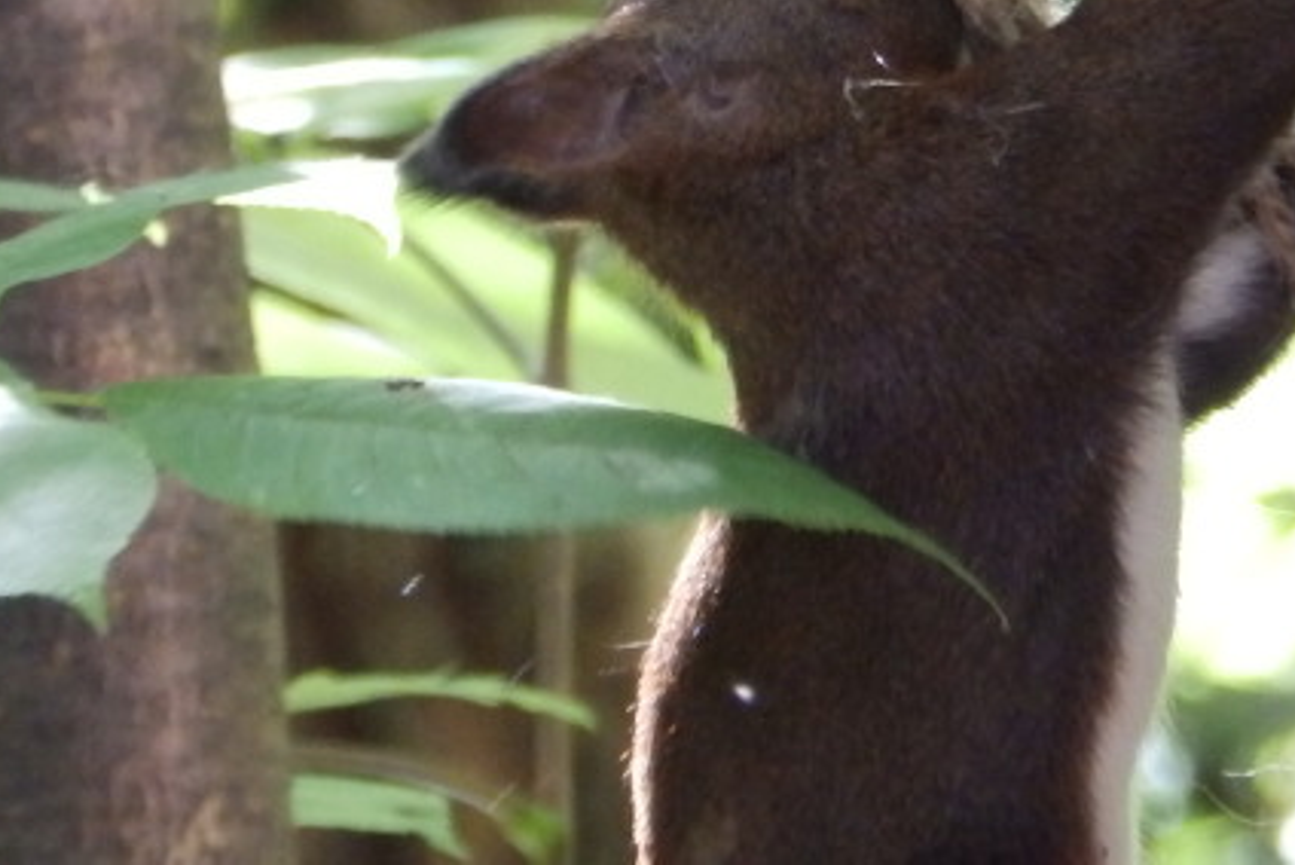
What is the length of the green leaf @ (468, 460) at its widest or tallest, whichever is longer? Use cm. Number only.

10.7

